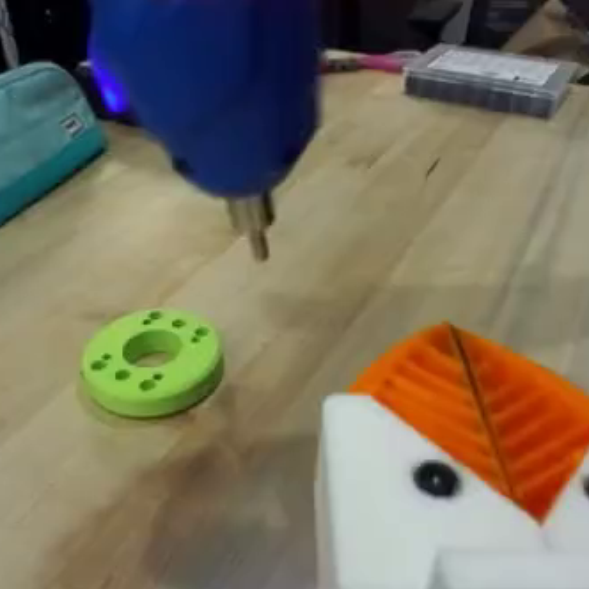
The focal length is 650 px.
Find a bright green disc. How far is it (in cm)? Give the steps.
Pixel: (151, 355)
Edge pixels: (82, 362), (222, 362)
Apparent size = 222 - 82 = 140 px
Actual size: about 8.7 cm
Depth = focal length * actual size / apparent size = 650 * 8.7 / 140 = 40.4 cm
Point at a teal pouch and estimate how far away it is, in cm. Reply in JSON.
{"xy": [2, 142], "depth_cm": 58.7}
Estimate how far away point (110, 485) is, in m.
0.356
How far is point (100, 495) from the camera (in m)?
0.350
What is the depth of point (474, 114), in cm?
78.9
